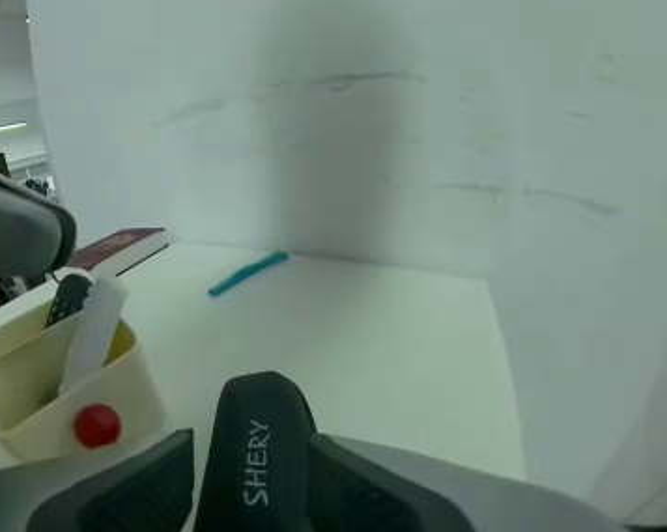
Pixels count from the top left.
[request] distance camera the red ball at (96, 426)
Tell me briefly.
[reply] Approximately 10.9 centimetres.
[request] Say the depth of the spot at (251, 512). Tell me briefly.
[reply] Estimated at 9.0 centimetres.
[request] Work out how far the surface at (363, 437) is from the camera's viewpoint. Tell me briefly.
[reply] Close to 19.3 centimetres.
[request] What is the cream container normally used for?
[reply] It is normally used for holding small items.
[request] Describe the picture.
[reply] A dark gripper marked "SHERY" is in front of a white surface with a thin blue stick-like object, a cream container with items in it, a red round object and a dark red book-like object, with a scuffed white wall behind.
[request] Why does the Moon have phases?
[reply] As the Moon orbits Earth, we see different amounts of its sunlit side.
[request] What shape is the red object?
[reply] The red object looks round.
